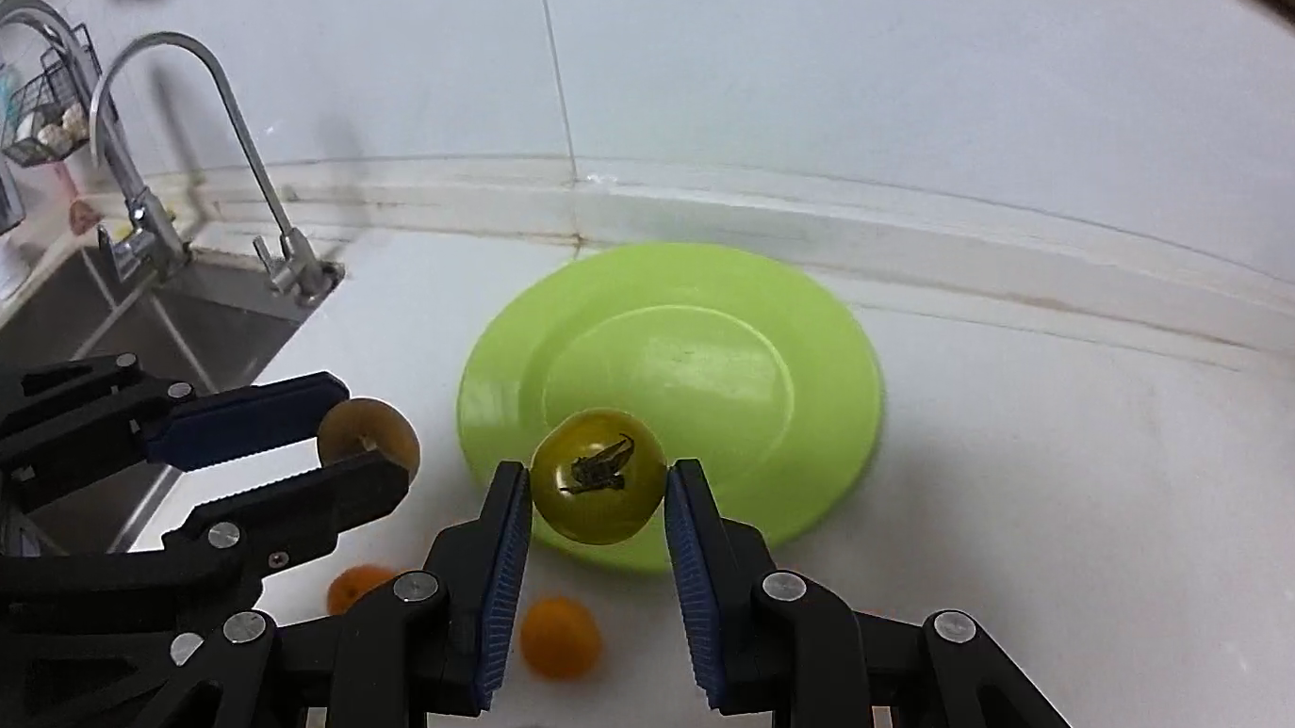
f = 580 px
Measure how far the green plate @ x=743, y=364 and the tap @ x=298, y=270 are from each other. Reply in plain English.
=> Approximately 0.348 m.
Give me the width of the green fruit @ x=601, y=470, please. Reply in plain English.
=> It's about 0.026 m across.
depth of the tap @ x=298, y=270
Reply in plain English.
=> Close to 0.426 m.
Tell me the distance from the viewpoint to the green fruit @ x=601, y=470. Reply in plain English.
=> Roughly 0.112 m from the viewpoint.
